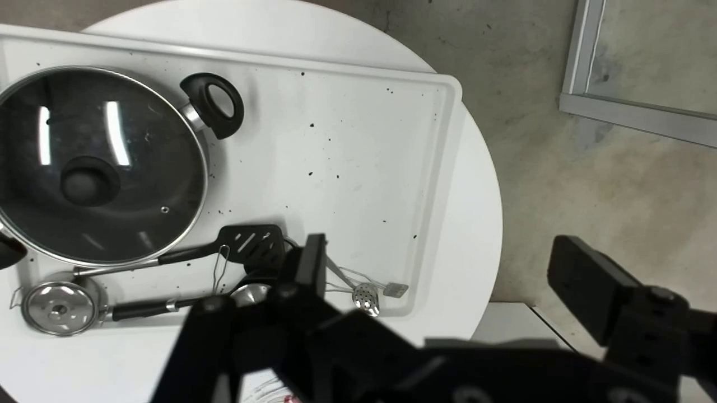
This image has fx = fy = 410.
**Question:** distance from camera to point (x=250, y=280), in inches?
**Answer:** 23.3 inches

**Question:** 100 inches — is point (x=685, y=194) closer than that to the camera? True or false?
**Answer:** true

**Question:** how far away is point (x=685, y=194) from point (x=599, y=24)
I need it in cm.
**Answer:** 84.8 centimetres

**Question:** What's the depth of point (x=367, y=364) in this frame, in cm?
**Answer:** 8.3 centimetres

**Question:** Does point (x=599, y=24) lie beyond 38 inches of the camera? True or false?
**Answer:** true

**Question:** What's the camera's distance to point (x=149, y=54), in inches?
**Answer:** 21.8 inches

